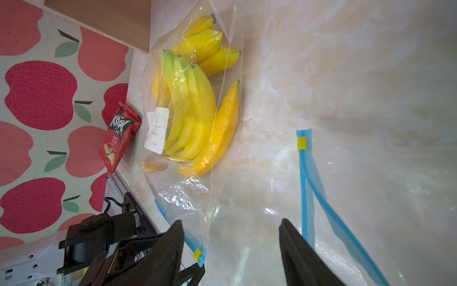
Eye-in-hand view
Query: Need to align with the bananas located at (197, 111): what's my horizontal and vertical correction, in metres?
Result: That's 0.045 m left and 0.022 m up.
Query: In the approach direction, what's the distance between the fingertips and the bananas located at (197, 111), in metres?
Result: Estimated 0.145 m.
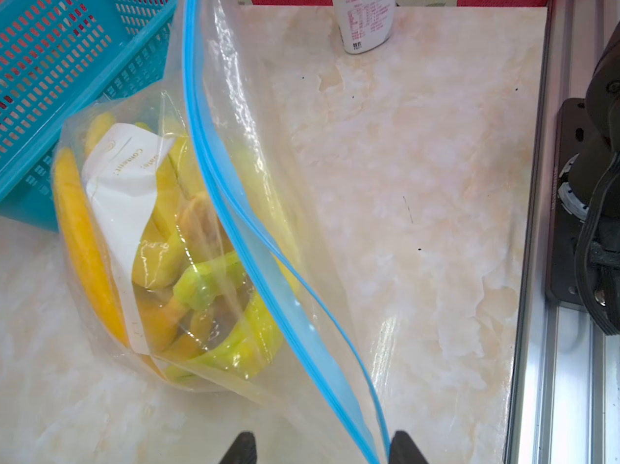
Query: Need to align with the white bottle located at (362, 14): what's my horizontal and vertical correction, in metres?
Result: That's 0.042 m right and 0.152 m up.
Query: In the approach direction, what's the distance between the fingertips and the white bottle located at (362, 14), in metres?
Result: Estimated 0.384 m.
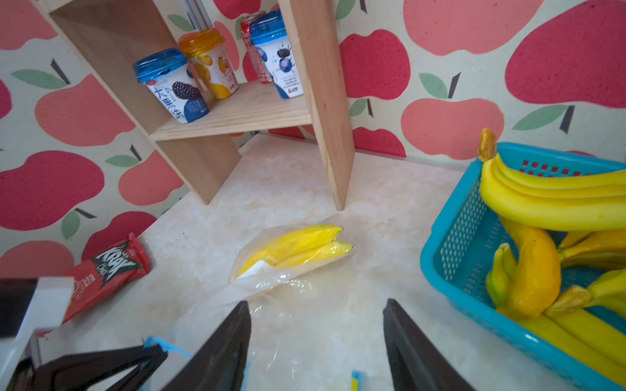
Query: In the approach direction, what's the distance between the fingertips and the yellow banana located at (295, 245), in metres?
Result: Estimated 0.222 m.
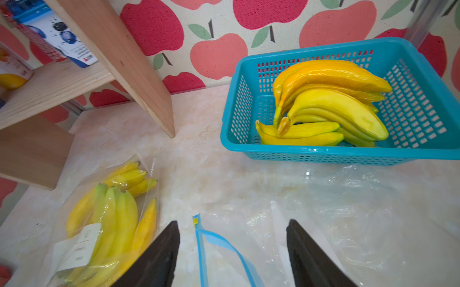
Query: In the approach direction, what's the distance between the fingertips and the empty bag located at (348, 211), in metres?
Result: Estimated 0.139 m.
